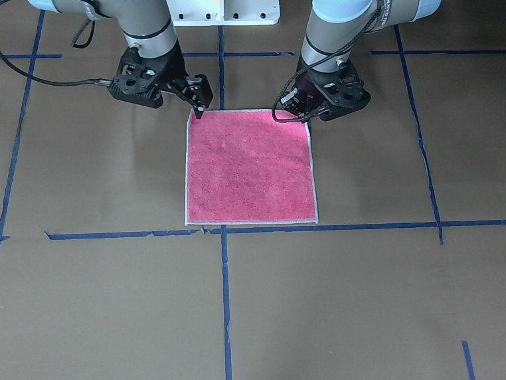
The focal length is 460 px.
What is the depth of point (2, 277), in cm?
78.3
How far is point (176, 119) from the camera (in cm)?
92.2
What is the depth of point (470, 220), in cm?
86.6
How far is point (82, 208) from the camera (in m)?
0.844
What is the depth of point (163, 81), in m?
0.747
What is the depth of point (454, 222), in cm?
85.8
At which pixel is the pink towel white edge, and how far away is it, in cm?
(244, 167), 89.3 cm
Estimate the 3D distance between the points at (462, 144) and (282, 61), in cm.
41.2
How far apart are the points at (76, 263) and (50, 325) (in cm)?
10.7
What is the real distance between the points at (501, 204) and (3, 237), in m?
0.924
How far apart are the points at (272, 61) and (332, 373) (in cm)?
62.9
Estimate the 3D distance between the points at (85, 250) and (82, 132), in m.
0.242
